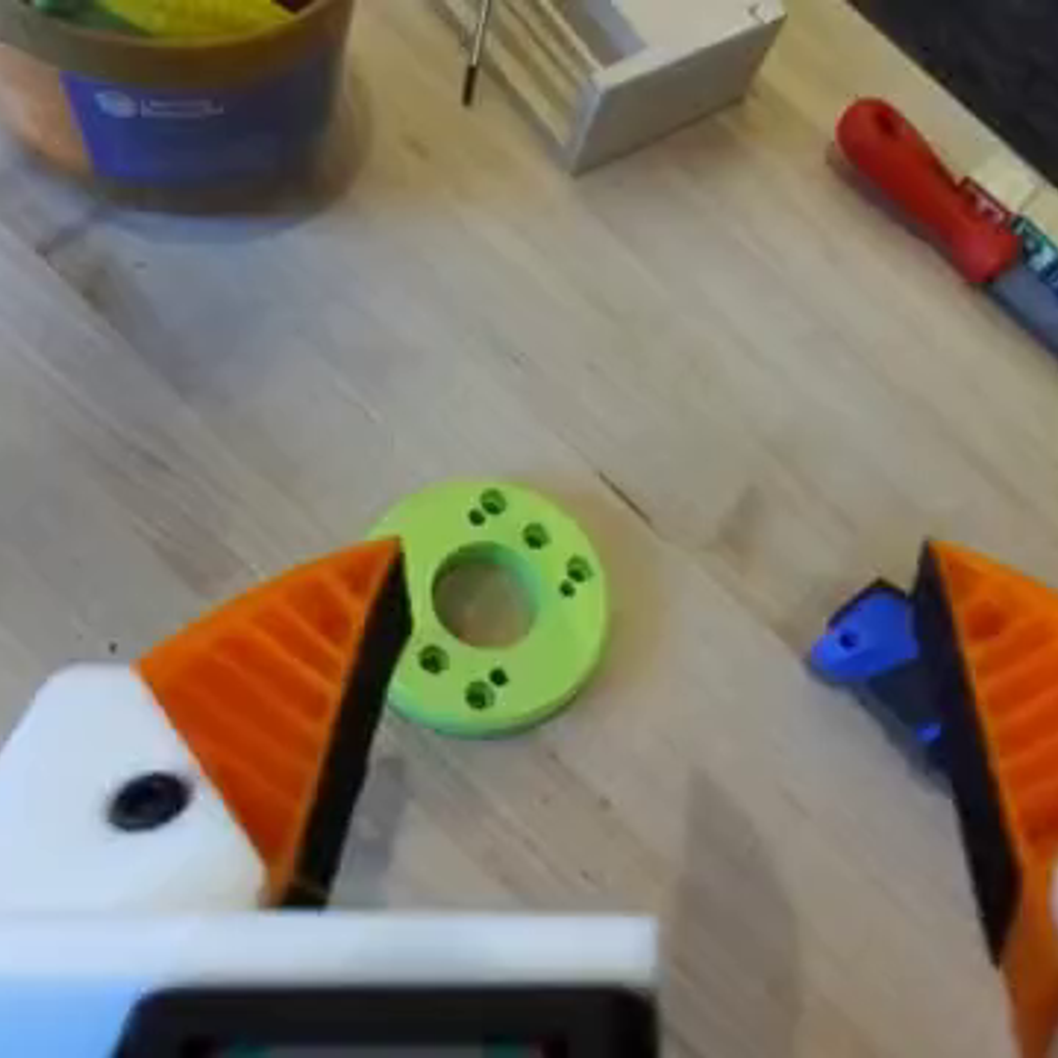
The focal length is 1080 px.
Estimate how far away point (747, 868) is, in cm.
37.4
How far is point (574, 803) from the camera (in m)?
0.365
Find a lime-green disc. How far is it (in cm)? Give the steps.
Position in the image: (477, 692)
Opposite edges: (480, 484), (510, 732)
Apparent span = sqrt((510 - 480)^2 + (732 - 484)^2) = 250 px
Actual span: about 8.7 cm
Distance from the camera = focal length * actual span / apparent span = 1080 * 8.7 / 250 = 37.6 cm
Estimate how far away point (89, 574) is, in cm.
34.6
